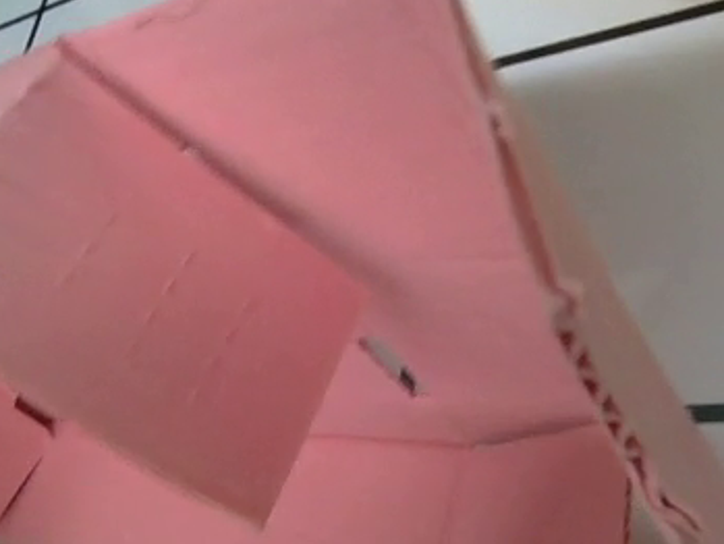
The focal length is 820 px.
> Is pixel (x=575, y=136) in front of pixel (x=152, y=318), as seen from the camera? Yes or no?
No
> Which has the larger distance to the camera, pixel (x=349, y=536) or pixel (x=507, y=63)?
The more distant is pixel (x=507, y=63).
> the camera and pixel (x=293, y=154) less than 5 cm apart? Yes or no?
No
> Which is more close to camera, pixel (x=328, y=266) or pixel (x=583, y=214)?
That would be pixel (x=328, y=266).
